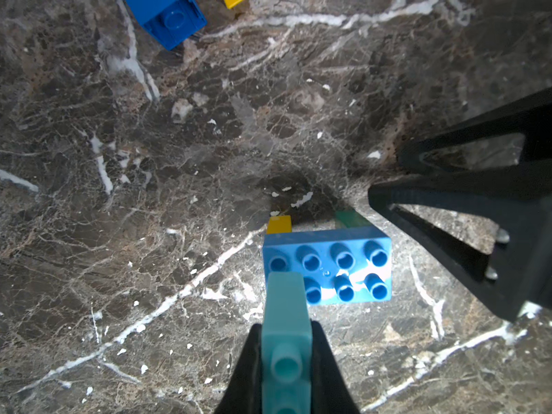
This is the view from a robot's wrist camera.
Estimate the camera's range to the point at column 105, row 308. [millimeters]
192 mm
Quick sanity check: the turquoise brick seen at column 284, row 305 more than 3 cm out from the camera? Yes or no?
Yes
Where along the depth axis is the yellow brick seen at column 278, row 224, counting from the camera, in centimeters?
15.5 cm
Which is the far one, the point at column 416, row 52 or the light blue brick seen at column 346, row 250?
The point at column 416, row 52
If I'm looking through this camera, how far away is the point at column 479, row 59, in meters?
0.147 m
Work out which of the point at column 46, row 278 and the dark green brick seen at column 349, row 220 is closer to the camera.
The dark green brick seen at column 349, row 220
